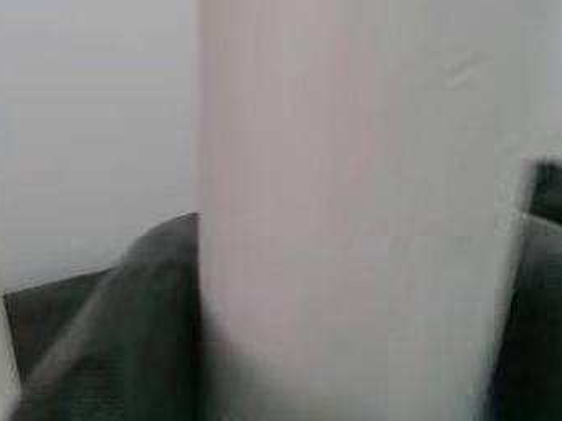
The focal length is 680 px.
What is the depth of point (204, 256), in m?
0.072
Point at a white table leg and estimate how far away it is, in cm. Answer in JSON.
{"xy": [357, 228], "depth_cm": 6.1}
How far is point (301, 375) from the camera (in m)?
0.067
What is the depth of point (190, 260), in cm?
7.8
